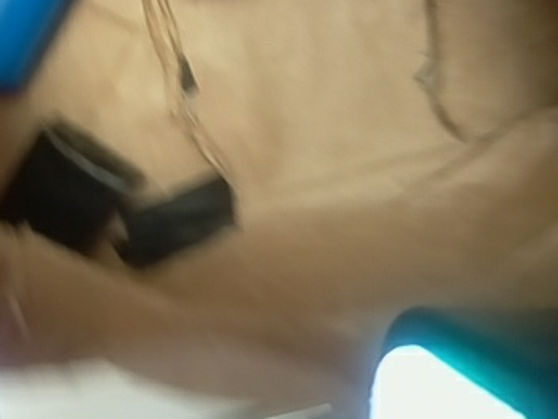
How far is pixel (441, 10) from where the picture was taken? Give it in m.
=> Approx. 0.214 m.
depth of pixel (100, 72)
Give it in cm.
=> Approx. 19.7 cm.
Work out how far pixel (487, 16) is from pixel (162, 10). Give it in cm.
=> Approx. 12.8 cm.
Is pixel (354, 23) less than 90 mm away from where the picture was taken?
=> No.
